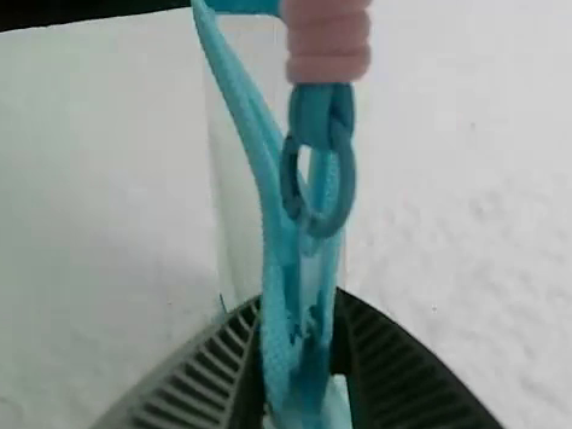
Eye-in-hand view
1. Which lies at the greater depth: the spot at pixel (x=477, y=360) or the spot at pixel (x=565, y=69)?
The spot at pixel (x=565, y=69).
